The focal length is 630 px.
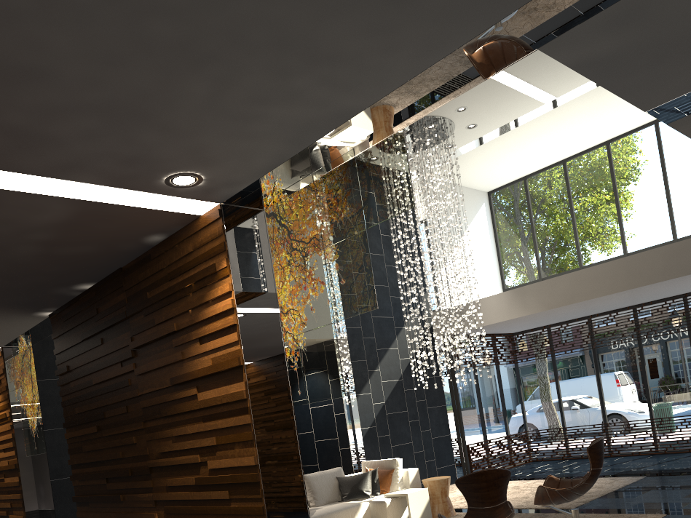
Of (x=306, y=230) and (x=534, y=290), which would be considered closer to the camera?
(x=306, y=230)

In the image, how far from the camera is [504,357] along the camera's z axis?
524 inches

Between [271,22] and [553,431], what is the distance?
39.6 ft

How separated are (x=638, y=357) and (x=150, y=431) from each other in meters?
10.2

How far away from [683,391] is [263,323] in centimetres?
1007

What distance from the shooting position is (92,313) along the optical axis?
4.90 metres

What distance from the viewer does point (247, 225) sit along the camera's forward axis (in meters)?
3.79

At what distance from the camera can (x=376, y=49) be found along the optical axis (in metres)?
2.51

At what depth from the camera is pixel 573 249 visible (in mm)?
12889

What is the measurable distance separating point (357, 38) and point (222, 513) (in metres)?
2.62

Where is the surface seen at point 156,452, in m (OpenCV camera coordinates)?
(-1.31, 1.32, 4.15)

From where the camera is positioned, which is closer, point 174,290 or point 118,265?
point 174,290

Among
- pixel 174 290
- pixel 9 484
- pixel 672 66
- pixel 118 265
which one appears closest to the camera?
pixel 672 66

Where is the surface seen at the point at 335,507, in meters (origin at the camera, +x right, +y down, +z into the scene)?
(-0.12, 3.02, 7.31)

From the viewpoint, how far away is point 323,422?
1006cm

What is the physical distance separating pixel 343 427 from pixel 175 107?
7795mm

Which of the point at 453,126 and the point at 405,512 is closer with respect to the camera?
the point at 405,512

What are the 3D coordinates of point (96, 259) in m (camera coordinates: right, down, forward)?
(-1.67, 0.01, 4.30)

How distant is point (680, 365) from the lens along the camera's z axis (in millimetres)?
11180

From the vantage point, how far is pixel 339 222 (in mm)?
4778

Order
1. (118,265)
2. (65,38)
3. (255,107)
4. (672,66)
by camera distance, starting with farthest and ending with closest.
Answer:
(118,265) > (672,66) > (255,107) > (65,38)

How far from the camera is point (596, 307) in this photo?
11275 mm

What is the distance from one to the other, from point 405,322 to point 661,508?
4.77 metres
